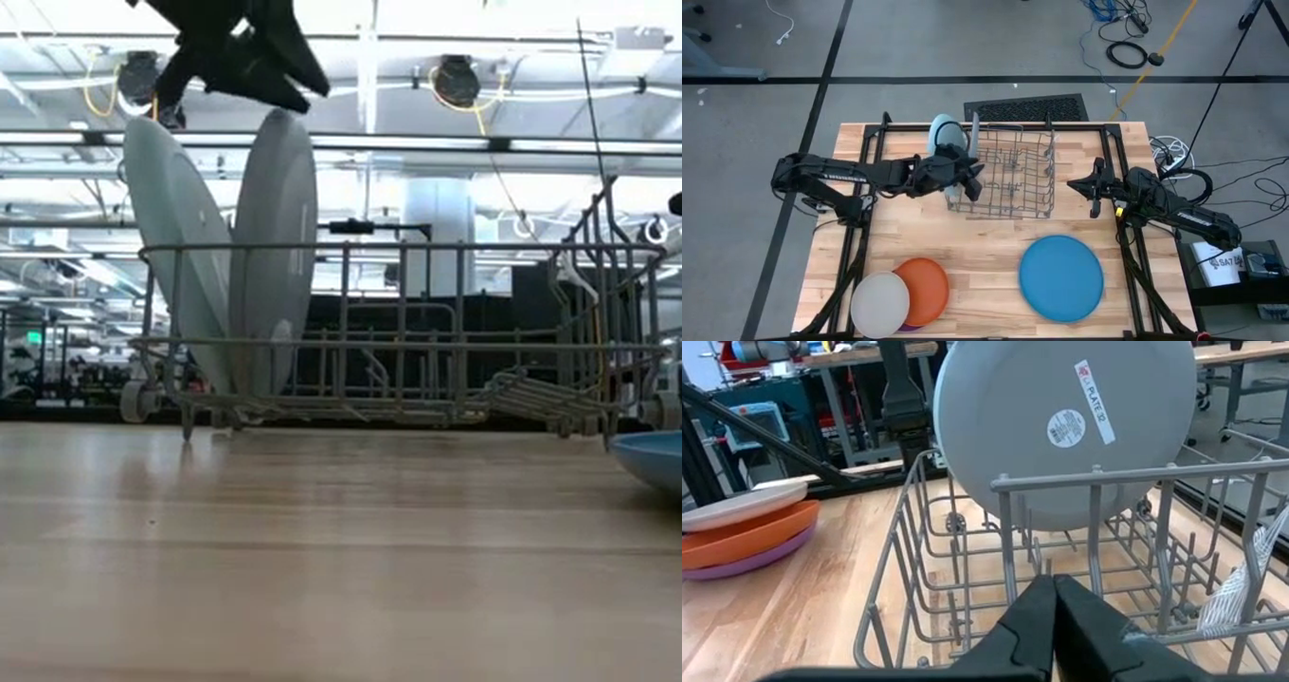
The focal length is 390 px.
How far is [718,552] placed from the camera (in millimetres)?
487

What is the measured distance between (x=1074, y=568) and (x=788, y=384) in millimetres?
2334

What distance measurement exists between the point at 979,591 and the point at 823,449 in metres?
2.406

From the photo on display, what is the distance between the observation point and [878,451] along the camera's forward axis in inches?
108.46

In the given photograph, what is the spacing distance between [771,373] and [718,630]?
233.9cm

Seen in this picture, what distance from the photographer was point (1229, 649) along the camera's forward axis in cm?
29.2

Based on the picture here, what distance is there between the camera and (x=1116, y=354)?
0.959 feet

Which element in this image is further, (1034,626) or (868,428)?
(868,428)

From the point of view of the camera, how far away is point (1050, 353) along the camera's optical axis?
29.1 centimetres

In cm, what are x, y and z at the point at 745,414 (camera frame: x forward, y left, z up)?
(219.0, 127.0, 51.6)

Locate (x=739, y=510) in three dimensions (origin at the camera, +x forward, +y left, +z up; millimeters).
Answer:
(574, 342, 1)

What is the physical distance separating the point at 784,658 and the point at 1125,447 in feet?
1.156

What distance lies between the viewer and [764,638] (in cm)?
39.4

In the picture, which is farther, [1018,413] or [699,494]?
[699,494]

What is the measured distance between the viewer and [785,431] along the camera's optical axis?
90.66 inches

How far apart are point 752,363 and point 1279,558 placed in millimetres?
2701

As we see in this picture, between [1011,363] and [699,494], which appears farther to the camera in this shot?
[699,494]

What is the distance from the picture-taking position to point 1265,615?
304mm

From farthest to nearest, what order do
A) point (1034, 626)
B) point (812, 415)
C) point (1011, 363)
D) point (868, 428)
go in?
1. point (868, 428)
2. point (812, 415)
3. point (1011, 363)
4. point (1034, 626)

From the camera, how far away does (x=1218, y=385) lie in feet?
11.057

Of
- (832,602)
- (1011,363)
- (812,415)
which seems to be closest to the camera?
(1011,363)

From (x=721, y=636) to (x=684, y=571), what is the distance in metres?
0.139

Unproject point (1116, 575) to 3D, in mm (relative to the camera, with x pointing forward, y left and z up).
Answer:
(402, -139, -68)
